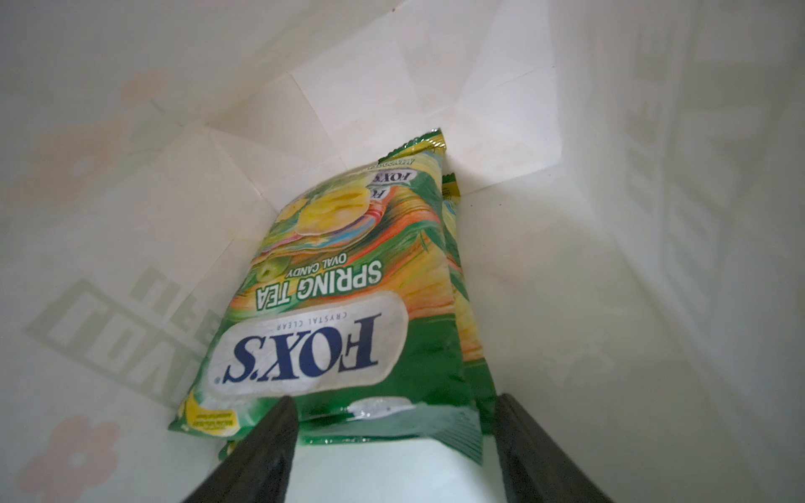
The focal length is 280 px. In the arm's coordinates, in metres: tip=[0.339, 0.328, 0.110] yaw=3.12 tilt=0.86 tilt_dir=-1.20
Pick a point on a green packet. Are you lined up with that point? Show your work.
Green packet: at (336, 332)
Going straight down, the gripper lands at: (398, 410)
Gap right in the image: about -0.032 m
Gap up in the image: about 0.024 m
Image right, in the arm's axes = (cos(yaw), sin(yaw)) = (cos(3.12), sin(3.12)) = (-1.000, 0.022)
Image up, in the arm's axes = (-sin(yaw), cos(yaw)) = (-0.022, -1.000)
Move = gap right * image right + gap up * image up = -0.032 * (-1.000, 0.022) + 0.024 * (-0.022, -1.000) = (0.031, -0.025) m
Target = tip + move = (0.339, 0.328) + (0.031, -0.025) = (0.370, 0.303) m
Distance to move = sqrt(0.031^2 + (-0.025)^2) = 0.040 m
Lined up (within 0.02 m)? 0.040 >= 0.02, so no
